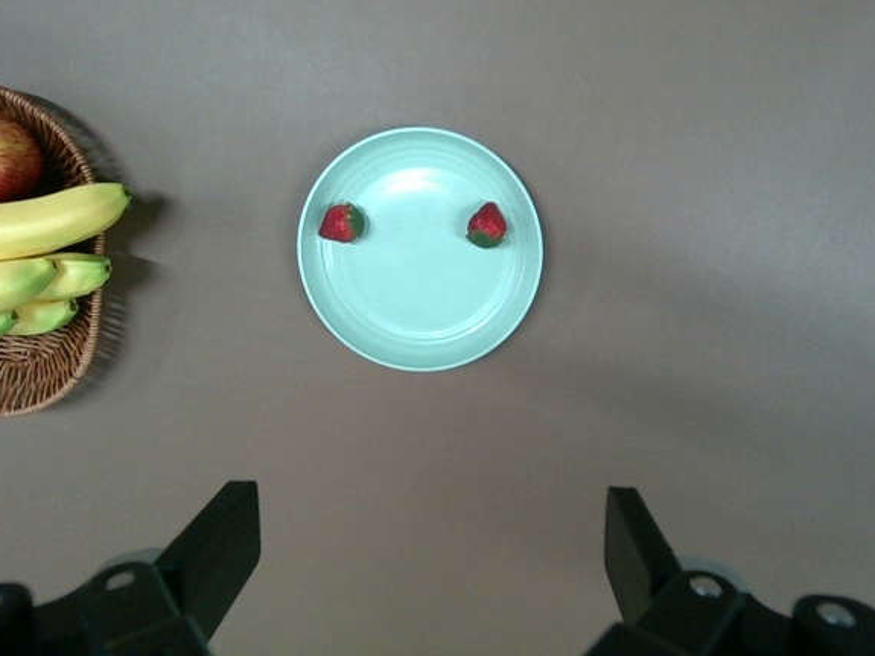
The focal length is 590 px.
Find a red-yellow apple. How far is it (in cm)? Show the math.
Position in the image: (6, 154)
Endpoints: (11, 119), (11, 198)
Apparent span = 198 − 119 = 79 px
Real span ≈ 6.0 cm
Distance from the camera = focal length × real span / apparent span = 590 × 6.0 / 79 = 44.8 cm
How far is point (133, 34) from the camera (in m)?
0.47
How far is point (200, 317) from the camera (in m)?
0.52
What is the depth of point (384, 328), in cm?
50.9
